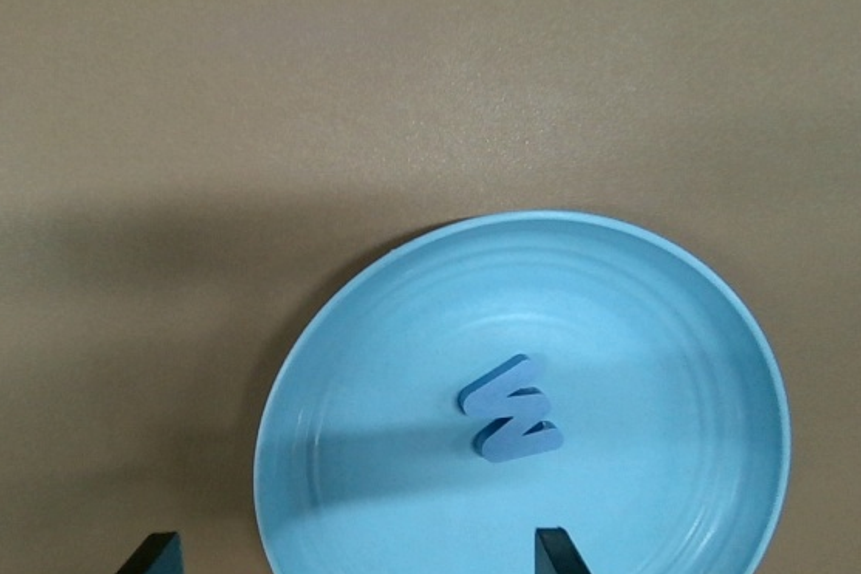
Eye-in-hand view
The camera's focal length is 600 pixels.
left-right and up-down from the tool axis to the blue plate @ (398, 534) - right: 11 mm / down: 35 mm
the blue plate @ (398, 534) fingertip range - 81 mm
